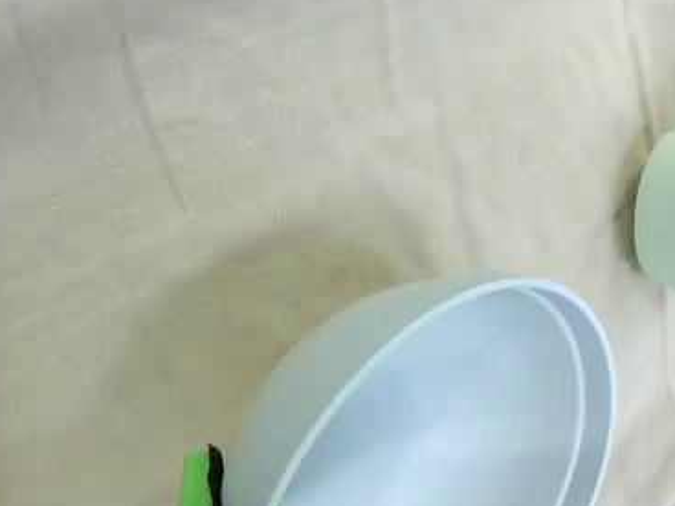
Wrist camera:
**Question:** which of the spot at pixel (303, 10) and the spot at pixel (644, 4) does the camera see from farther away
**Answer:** the spot at pixel (644, 4)

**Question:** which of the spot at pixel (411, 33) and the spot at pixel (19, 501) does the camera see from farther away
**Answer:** the spot at pixel (411, 33)

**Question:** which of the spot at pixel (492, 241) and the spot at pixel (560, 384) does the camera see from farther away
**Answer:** the spot at pixel (492, 241)

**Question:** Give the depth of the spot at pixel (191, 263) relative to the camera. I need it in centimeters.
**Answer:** 17.3 centimetres

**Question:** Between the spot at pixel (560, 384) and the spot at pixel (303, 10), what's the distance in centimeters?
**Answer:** 12.0 centimetres

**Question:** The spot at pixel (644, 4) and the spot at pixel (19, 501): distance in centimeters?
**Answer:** 29.0 centimetres

